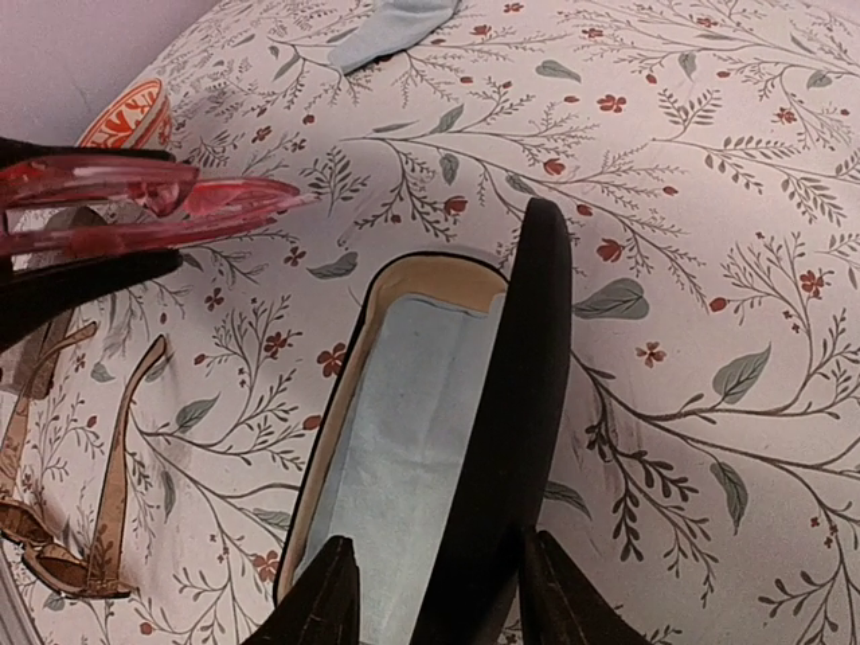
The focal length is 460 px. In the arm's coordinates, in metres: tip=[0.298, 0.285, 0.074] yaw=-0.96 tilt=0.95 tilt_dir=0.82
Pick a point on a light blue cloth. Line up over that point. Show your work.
Light blue cloth: at (398, 26)
Where the gripper would land: (438, 554)
Gap right in the image ≈ -0.036 m
Gap up in the image ≈ 0.340 m
Image right, in the arm's axes = (cos(yaw), sin(yaw)) = (cos(-0.96), sin(-0.96)) = (0.574, -0.819)
Image up, in the arm's axes = (-sin(yaw), cos(yaw)) = (0.819, 0.574)
Move = gap right × image right + gap up × image up = -0.036 × (0.574, -0.819) + 0.340 × (0.819, 0.574) = (0.258, 0.225) m
Goal = tip + move = (0.298, 0.285) + (0.258, 0.225) = (0.556, 0.510) m
Distance to move = √(0.258² + 0.225²) = 0.342 m
Lined up before moving (within 0.02 m)? 0.342 ≥ 0.02, so no
